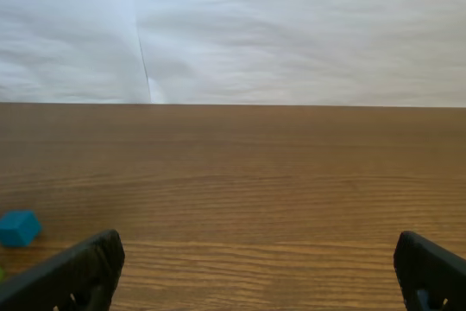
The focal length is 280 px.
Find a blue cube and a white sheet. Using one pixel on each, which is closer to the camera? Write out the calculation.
Blue cube: at (15, 229), depth ≈ 29.3 cm
White sheet: at (290, 52), depth ≈ 57.2 cm
Compare the depths: 29.3 < 57.2
Closer to the camera: blue cube
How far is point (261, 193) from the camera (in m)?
0.39
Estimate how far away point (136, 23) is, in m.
0.54
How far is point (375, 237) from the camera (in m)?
0.32
